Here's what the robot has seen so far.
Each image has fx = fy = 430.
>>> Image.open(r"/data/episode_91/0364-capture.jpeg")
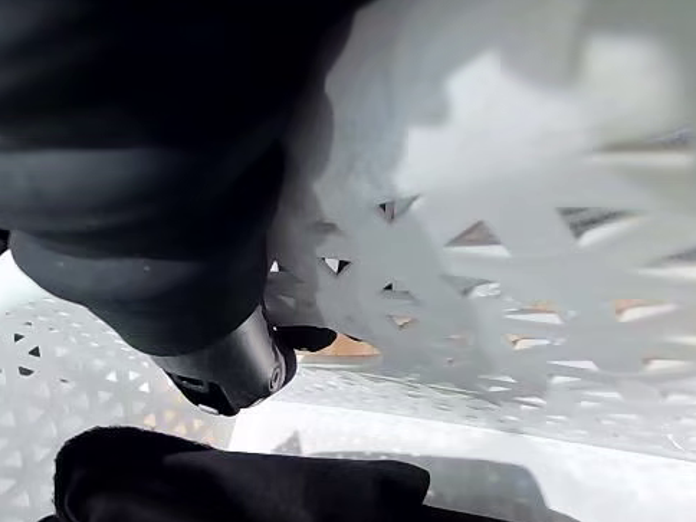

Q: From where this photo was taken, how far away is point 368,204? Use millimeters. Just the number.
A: 73
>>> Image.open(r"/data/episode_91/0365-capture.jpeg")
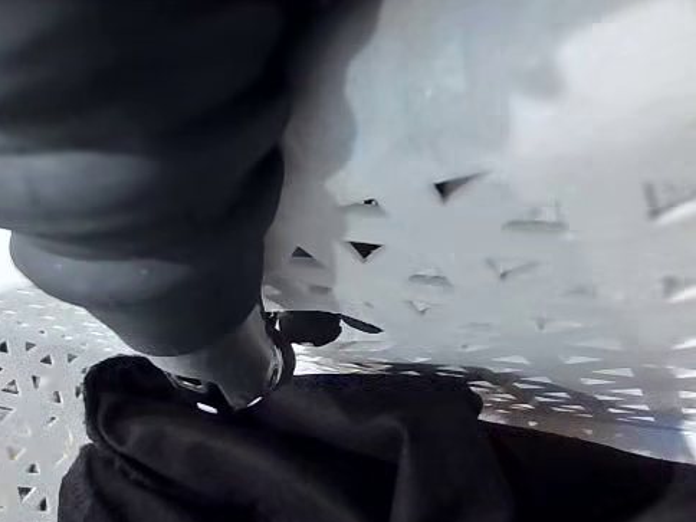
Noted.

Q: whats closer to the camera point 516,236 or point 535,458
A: point 516,236
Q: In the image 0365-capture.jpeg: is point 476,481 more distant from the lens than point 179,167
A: yes
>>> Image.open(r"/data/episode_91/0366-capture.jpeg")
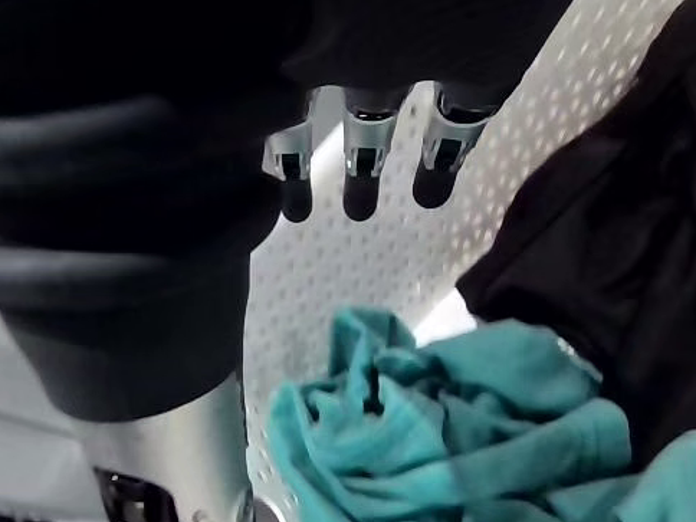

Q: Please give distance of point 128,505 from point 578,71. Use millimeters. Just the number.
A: 283
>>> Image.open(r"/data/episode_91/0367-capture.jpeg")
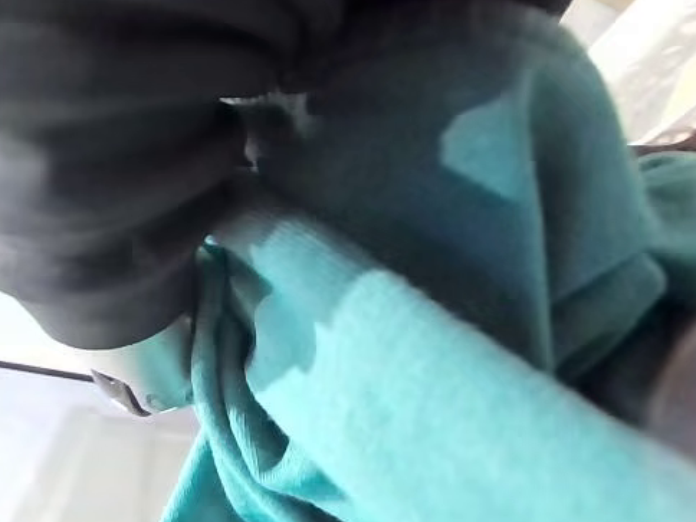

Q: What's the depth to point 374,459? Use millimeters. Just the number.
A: 65
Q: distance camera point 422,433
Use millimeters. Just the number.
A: 62
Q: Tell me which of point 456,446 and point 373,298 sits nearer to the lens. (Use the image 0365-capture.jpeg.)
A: point 373,298
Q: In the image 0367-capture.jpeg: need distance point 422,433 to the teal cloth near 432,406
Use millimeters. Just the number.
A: 4
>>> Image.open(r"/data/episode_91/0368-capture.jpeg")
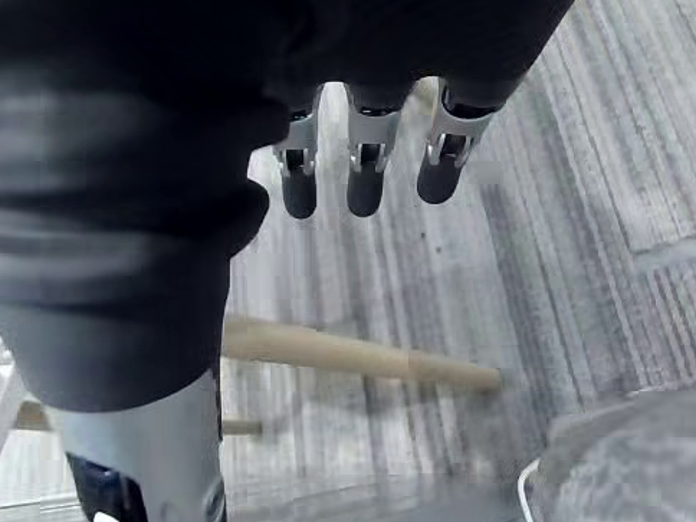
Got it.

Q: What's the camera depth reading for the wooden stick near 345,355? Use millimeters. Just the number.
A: 309
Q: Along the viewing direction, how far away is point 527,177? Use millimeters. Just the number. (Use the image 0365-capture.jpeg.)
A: 58
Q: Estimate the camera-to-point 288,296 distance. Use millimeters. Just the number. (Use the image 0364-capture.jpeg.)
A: 102
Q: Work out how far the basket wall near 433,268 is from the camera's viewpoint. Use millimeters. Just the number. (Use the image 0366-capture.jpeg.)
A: 272
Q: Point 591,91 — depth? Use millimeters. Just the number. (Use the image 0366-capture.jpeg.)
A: 263
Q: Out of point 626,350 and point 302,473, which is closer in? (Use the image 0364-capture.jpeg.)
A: point 626,350
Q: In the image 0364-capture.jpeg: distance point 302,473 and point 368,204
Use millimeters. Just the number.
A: 100
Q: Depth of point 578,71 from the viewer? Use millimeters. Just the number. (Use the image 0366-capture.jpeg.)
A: 255
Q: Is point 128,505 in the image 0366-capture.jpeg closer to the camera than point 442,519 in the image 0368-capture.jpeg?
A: yes
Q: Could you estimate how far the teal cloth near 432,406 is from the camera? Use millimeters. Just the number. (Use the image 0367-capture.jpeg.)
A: 61
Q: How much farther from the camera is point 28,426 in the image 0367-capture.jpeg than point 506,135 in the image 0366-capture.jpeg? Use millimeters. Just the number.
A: 177
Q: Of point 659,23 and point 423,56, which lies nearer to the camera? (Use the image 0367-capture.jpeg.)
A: point 423,56
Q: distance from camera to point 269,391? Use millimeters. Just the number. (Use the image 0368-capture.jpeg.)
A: 687
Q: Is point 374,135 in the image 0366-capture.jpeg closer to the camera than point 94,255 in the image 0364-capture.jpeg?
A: no
